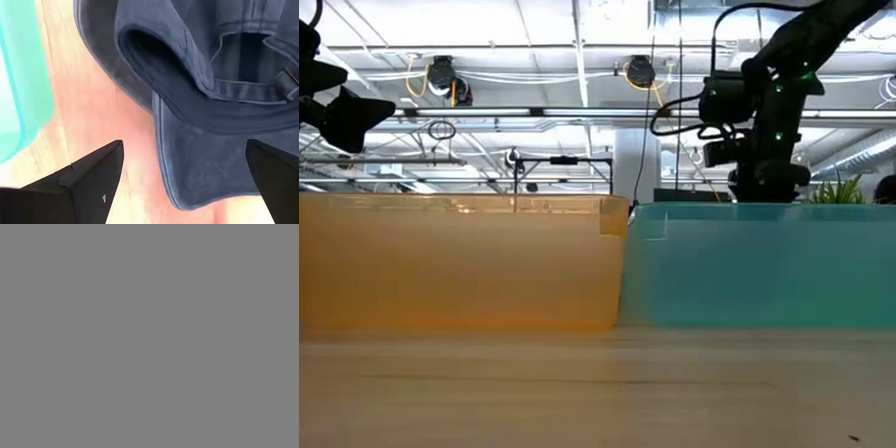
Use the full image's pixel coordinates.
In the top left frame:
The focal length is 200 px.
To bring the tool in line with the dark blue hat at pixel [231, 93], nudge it right.
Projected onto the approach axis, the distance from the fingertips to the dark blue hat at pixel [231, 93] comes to 0.05 meters.
